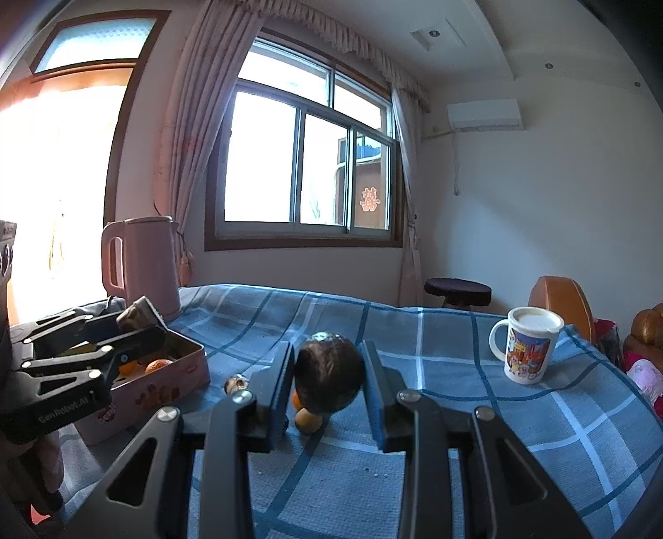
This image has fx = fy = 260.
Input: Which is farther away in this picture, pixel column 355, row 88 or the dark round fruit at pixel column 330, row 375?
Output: pixel column 355, row 88
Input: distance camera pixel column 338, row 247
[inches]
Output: 73.4
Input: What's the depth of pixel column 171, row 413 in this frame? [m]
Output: 0.063
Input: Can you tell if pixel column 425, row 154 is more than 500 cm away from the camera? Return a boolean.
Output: False
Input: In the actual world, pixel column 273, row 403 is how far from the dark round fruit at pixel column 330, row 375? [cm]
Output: 2.8
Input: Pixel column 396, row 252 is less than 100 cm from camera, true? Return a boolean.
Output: False
